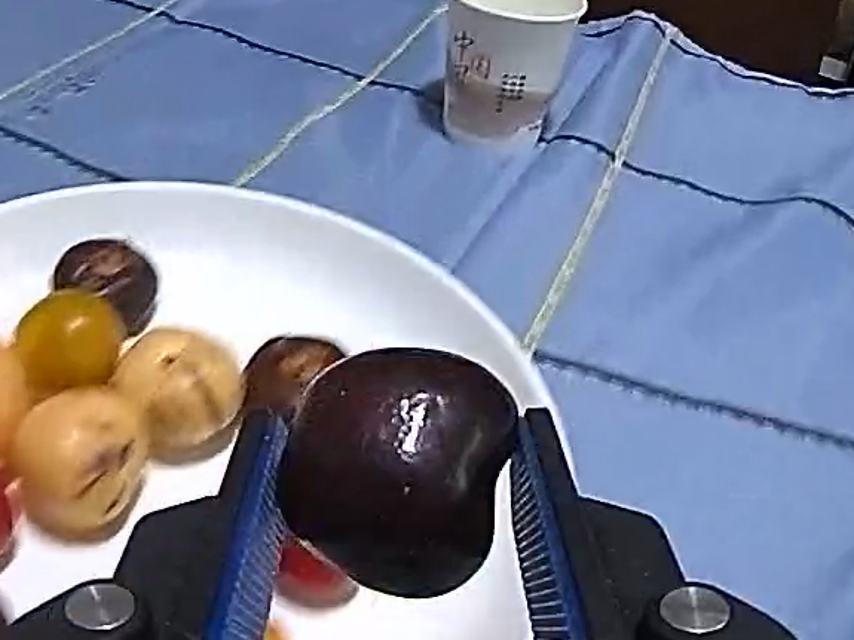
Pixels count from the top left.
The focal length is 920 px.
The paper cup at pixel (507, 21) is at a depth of 43.0 cm.
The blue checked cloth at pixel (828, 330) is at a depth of 38.5 cm.
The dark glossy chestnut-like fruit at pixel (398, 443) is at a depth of 10.9 cm.
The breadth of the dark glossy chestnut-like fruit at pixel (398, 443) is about 2.6 cm.
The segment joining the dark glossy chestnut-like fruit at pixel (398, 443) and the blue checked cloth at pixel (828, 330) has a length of 33.9 cm.
